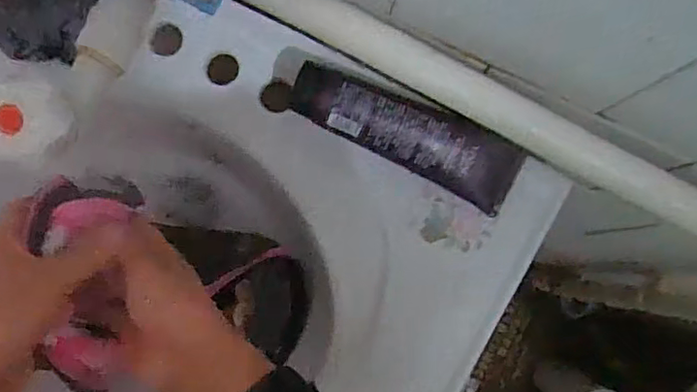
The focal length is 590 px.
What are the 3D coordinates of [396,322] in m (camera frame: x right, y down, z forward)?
(0.039, 0.106, 0.492)

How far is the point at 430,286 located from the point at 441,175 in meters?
0.093

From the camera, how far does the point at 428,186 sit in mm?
485

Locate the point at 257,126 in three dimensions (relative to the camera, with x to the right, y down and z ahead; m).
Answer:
(-0.079, -0.059, 0.505)

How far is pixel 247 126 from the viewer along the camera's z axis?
0.506m

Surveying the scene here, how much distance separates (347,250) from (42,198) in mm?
235

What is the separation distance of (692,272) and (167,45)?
1.936 feet

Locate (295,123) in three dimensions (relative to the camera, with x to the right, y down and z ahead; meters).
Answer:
(-0.046, -0.060, 0.498)

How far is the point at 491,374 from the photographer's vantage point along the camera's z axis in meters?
1.182

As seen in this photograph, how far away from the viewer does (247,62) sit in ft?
1.632

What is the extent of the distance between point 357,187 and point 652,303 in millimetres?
477

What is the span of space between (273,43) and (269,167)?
10.2 cm

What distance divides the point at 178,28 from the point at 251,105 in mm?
87

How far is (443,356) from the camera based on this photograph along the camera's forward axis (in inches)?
19.21

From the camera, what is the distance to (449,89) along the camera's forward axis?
14.42 inches

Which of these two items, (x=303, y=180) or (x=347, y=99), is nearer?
(x=347, y=99)

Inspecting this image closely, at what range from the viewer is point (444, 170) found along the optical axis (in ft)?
1.555

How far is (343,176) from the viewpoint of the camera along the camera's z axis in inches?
19.17

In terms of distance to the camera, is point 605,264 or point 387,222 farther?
point 605,264

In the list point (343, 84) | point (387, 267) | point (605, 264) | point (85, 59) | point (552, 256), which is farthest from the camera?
point (552, 256)

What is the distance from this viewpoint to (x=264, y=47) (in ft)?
1.617

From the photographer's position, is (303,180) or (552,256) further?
(552,256)

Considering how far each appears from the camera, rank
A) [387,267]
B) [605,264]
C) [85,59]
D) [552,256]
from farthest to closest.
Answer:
[552,256] → [605,264] → [387,267] → [85,59]
